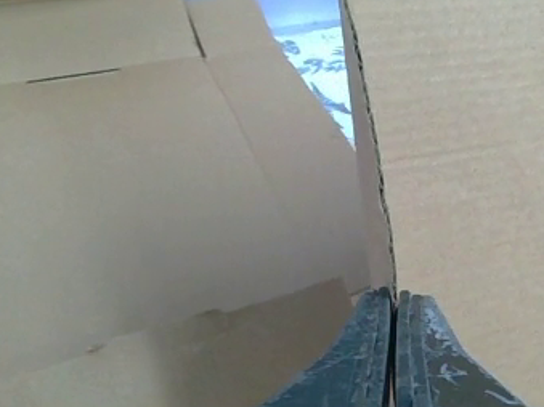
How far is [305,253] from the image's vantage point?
393 millimetres

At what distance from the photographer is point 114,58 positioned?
528 millimetres

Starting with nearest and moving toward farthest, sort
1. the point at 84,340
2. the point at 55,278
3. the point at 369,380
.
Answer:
the point at 369,380
the point at 84,340
the point at 55,278

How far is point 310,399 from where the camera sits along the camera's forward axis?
8.6 cm

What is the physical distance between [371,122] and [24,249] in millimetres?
280

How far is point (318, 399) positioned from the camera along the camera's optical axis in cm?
8.5

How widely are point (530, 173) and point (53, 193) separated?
0.312 metres

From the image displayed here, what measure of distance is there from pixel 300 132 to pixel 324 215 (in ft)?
0.261

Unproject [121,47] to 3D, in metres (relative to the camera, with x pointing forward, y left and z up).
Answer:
(0.531, 0.105, 0.112)

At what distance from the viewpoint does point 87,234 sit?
1.337 feet

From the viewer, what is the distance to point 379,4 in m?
0.173

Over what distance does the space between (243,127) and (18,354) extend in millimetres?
202

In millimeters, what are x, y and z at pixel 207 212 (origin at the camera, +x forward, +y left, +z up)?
(420, 35, -5)

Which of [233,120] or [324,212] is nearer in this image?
[324,212]

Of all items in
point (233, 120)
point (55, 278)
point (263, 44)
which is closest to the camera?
point (55, 278)

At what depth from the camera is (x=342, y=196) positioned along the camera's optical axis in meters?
0.424

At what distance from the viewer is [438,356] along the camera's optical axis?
99mm

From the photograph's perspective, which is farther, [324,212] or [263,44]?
[263,44]

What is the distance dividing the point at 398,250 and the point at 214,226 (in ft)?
0.786

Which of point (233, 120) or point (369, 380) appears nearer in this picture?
point (369, 380)

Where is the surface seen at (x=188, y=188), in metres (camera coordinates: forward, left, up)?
(0.436, 0.048, 0.009)

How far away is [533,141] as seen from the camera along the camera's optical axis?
7.38 inches

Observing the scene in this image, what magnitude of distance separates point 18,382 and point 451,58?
0.723ft
